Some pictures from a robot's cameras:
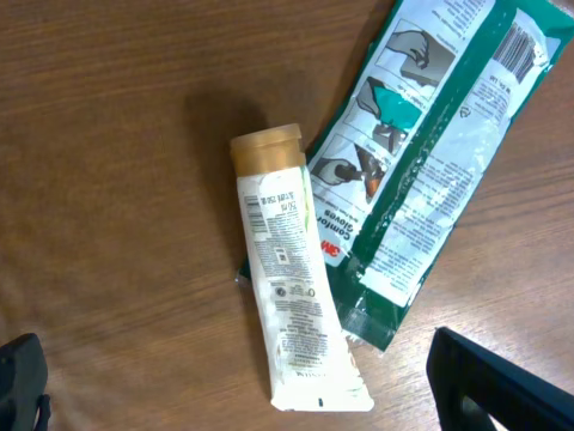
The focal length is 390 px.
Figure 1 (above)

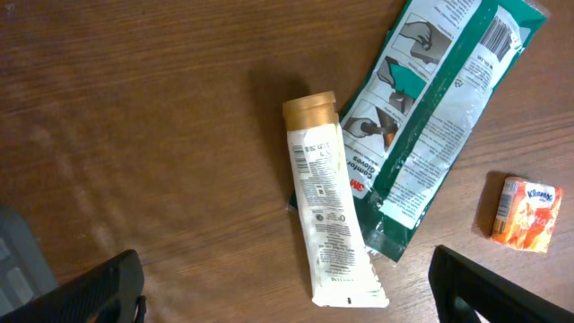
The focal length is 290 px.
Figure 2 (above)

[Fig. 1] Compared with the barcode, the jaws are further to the left in the image.
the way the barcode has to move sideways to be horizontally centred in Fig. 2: left.
